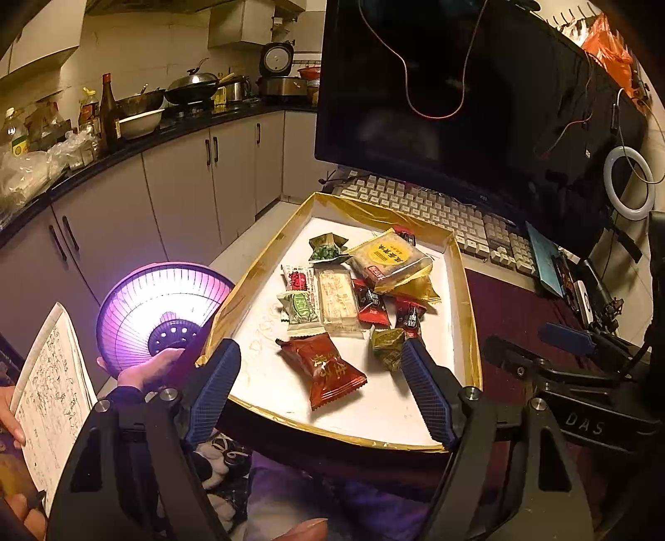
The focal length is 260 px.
Input: Which lies at the greater depth: the tray located at column 471, row 333 or the red packet located at column 322, row 370? Format: JSON
Output: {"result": "tray"}
Input: For this image, determine the depth of pixel column 185, row 401. Use centimeters. Format: JSON
Output: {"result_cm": 6.8}
Input: Depth to pixel column 215, row 149, please. Use centimeters. Format: JSON
Output: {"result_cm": 103.8}
Input: From the camera, how far is pixel column 202, row 254 in centimeters? Format: JSON
Output: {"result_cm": 122.0}
Input: How far into the scene is pixel column 237, row 162, counting from the camera in centimeters? Format: JSON
Output: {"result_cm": 123.6}
Input: From the viewpoint of this shot, is pixel column 434, row 246 under 70 centimeters away? Format: JSON
Output: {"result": true}
